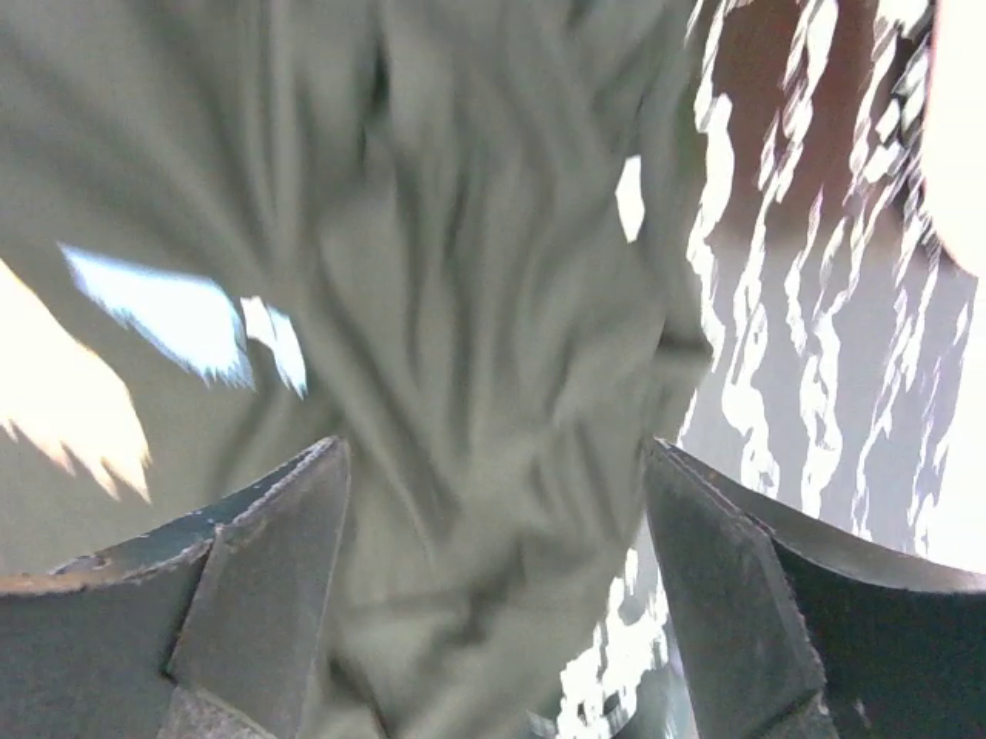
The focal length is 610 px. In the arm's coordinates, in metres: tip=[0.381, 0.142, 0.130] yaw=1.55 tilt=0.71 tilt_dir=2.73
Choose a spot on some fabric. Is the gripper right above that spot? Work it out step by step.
Fabric: at (296, 222)
Where the gripper would land: (405, 361)
Offset right in the image ~ -0.042 m
Offset up in the image ~ 0.059 m
Image right, in the arm's axes = (cos(yaw), sin(yaw)) = (cos(1.55), sin(1.55)) = (0.021, 1.000)
Image up, in the arm's axes = (-sin(yaw), cos(yaw)) = (-1.000, 0.021)
Move = offset right * image right + offset up * image up = -0.042 * (0.021, 1.000) + 0.059 * (-1.000, 0.021) = (-0.060, -0.041) m
Target = tip + move = (0.381, 0.142) + (-0.060, -0.041) = (0.321, 0.101) m
Distance to move = sqrt((-0.060)**2 + (-0.041)**2) = 0.073 m
Lined up (within 0.02 m)? 0.073 >= 0.02, so no
